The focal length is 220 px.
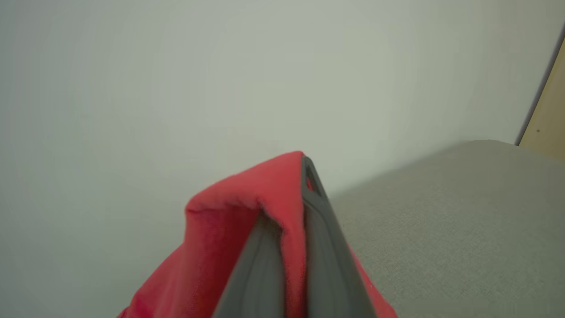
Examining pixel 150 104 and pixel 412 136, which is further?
pixel 412 136

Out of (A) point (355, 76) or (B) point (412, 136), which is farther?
(B) point (412, 136)

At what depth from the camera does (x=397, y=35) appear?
1.303ft

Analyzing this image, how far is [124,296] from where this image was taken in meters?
0.460

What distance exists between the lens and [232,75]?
0.321 m

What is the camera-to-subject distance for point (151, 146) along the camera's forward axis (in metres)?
0.327

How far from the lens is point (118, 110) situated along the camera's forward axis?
0.287 metres

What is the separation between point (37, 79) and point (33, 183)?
144 mm

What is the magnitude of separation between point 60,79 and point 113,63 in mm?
60

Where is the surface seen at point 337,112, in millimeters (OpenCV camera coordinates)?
(107, -91, 434)

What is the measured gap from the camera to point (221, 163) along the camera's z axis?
1.277ft

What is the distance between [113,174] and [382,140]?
21.03 inches

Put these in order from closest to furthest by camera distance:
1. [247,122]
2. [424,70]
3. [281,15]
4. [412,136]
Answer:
[281,15], [247,122], [424,70], [412,136]

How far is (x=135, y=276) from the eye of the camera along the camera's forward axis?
0.443 meters

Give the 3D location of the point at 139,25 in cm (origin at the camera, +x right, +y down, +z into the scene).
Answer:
(-16.4, -15.4, 25.1)

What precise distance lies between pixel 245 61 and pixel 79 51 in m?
0.192

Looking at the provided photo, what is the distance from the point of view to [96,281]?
0.411 metres

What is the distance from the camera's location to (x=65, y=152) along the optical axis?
28.6 cm

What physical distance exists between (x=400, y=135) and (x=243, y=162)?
0.394 meters

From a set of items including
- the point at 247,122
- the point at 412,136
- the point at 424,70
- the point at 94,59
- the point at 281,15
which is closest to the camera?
the point at 94,59

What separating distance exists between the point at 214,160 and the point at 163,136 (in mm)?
88

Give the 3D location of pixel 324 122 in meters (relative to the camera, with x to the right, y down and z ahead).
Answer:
(0.082, -0.071, 0.434)
